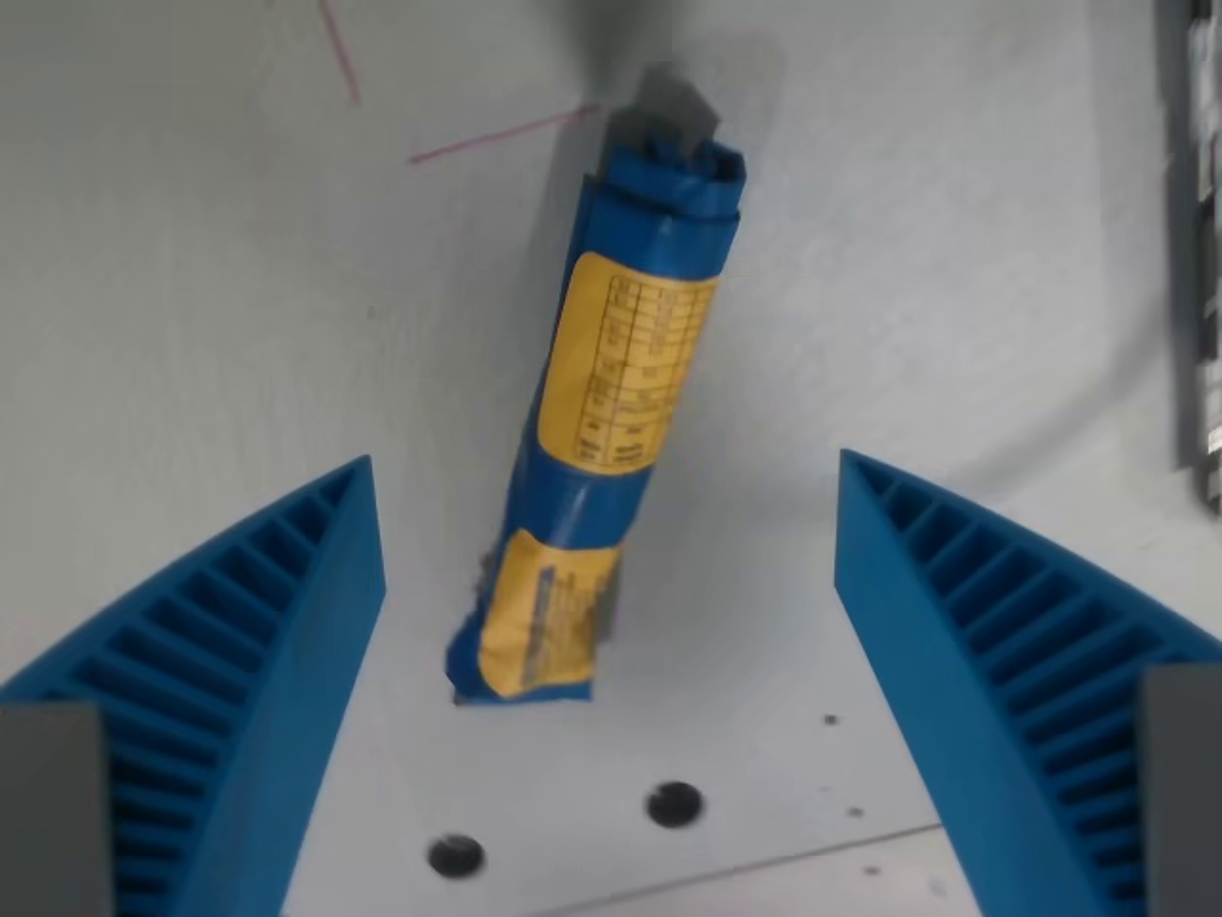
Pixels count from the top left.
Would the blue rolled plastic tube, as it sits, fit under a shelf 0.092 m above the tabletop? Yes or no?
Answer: Yes
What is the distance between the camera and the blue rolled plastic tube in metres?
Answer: 0.239
